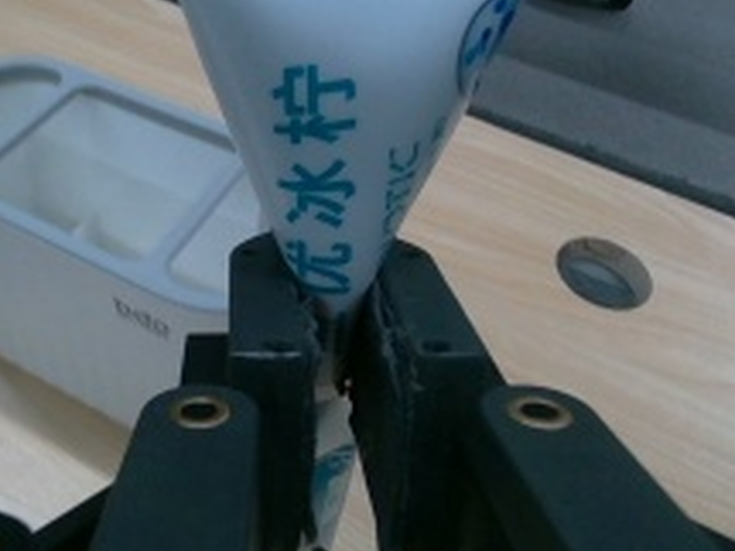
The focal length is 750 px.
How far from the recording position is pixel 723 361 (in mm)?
389

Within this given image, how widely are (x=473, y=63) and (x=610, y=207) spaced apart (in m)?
0.397

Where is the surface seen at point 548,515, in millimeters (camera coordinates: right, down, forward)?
(14, 18, 61)

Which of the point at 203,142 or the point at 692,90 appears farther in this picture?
the point at 692,90

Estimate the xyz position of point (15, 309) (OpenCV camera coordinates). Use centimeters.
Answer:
(-13.2, 1.3, 26.4)

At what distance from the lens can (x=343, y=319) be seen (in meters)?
0.094

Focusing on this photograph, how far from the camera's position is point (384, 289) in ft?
0.302

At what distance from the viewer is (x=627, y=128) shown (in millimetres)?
1528

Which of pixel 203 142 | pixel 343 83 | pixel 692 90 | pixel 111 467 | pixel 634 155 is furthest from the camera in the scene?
pixel 692 90

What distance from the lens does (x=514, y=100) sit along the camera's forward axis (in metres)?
1.527

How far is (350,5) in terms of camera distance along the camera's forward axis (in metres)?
0.065

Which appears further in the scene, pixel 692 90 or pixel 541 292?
pixel 692 90

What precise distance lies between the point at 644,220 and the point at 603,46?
1395 millimetres

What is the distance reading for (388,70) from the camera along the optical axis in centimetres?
6.9

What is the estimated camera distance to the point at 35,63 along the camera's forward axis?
10.79 inches

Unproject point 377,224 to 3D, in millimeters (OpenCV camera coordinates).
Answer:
(1, -6, 83)

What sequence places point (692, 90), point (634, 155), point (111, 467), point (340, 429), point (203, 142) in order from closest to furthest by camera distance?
1. point (340, 429)
2. point (203, 142)
3. point (111, 467)
4. point (634, 155)
5. point (692, 90)

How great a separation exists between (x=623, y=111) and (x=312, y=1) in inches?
63.36

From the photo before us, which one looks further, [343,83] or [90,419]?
[90,419]

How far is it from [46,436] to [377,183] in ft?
0.869

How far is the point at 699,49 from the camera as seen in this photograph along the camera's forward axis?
1762mm

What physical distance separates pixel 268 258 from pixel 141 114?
0.660 feet

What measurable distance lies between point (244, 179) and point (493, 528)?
0.195 metres
